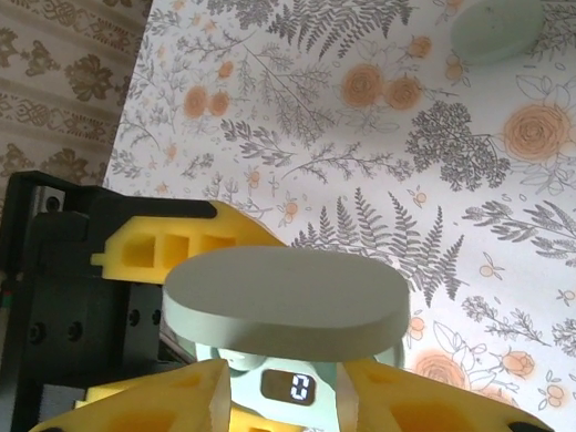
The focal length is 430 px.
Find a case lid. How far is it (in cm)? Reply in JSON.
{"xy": [298, 304], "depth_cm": 9.2}
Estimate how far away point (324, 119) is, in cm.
40.8
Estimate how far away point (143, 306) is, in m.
0.174
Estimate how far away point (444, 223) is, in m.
0.334
